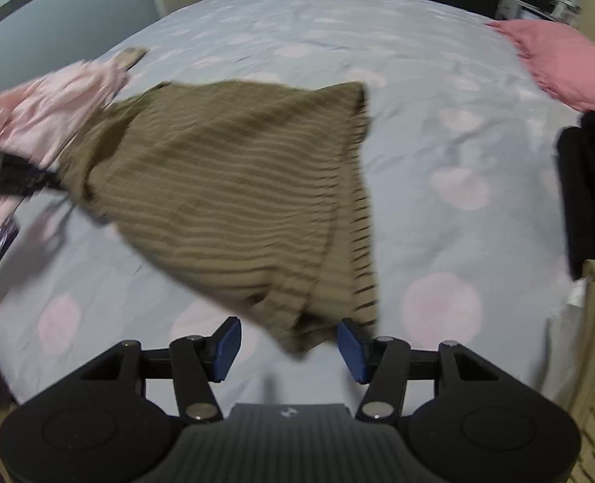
From the viewpoint of this photo, point column 377, row 28 is 58.0 centimetres away.
The distance of point column 373, row 10 from point column 485, row 90 is about 56.2 centimetres.
The distance from the camera to point column 545, row 228 is 24.5 centimetres.
